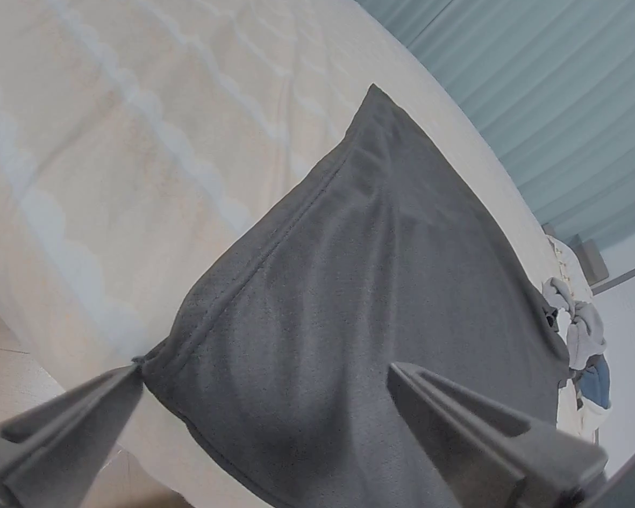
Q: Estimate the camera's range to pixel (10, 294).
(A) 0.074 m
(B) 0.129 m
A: (A)
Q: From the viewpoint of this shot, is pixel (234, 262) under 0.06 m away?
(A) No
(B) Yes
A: (A)
